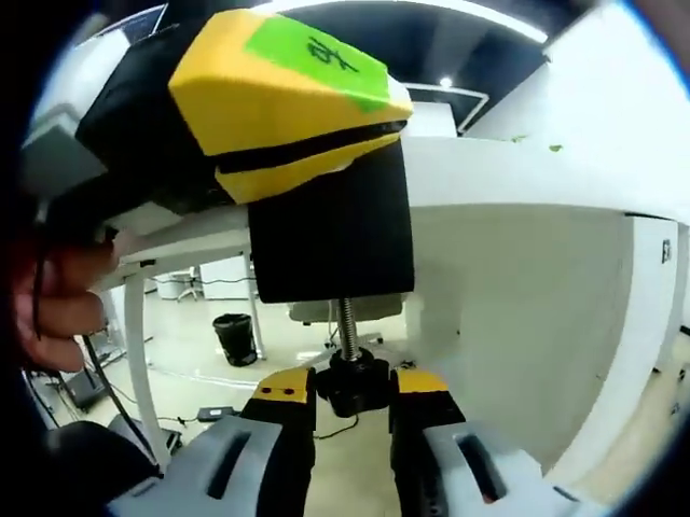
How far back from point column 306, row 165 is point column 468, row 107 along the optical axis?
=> 2.74 metres.
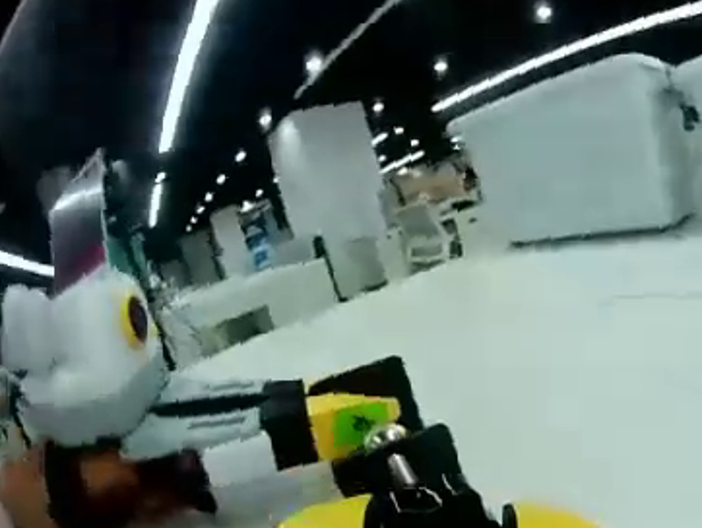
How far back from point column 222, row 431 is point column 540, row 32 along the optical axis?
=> 3.64 metres.
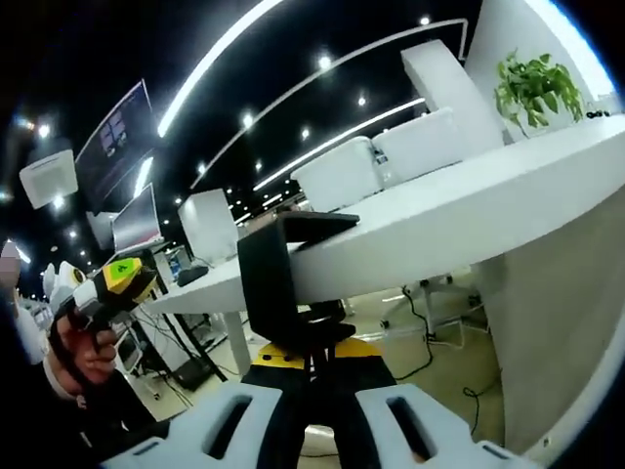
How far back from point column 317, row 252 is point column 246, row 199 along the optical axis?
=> 5.28 metres.
